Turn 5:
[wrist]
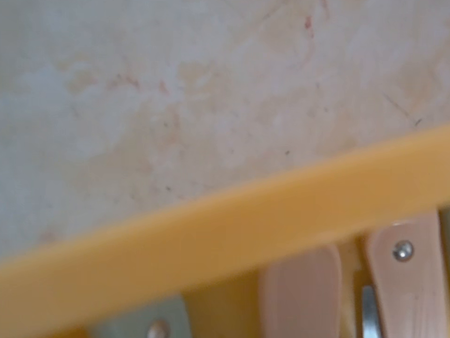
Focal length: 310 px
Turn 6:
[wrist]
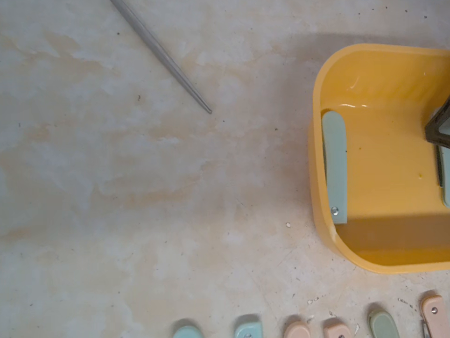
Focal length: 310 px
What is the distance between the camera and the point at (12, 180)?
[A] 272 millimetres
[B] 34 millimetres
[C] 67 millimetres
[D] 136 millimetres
A
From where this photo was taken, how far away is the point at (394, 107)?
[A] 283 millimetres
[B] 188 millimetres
A
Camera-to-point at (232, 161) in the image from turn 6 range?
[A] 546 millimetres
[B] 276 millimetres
B
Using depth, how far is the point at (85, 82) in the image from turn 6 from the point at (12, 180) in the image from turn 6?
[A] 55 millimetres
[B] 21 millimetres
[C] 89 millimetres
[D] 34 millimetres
C
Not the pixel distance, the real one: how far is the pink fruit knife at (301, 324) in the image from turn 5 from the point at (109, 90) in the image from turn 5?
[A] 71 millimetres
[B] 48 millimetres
A
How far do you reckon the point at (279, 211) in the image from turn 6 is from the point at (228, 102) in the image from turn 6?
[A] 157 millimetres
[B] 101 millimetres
B
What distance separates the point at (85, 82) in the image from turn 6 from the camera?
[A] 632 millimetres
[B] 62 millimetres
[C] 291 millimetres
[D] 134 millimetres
C
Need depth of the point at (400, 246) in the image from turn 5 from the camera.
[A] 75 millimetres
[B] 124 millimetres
A
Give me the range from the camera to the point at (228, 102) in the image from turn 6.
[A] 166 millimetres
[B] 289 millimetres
B
